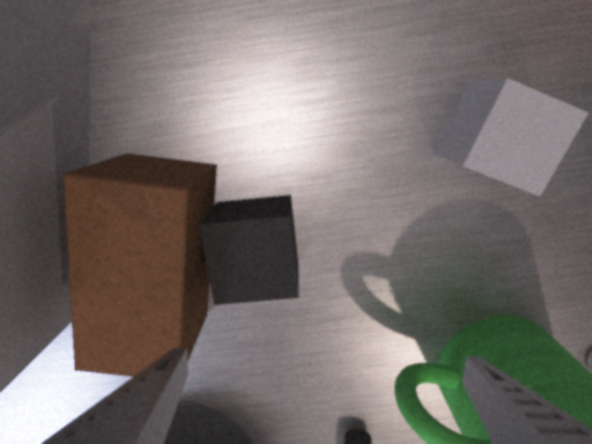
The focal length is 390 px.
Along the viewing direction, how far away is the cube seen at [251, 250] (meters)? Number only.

0.160

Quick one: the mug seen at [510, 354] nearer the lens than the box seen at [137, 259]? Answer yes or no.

No.

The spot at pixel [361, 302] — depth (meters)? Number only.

0.208

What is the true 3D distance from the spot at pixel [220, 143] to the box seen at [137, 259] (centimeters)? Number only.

6.8

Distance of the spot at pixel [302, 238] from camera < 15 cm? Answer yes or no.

No.

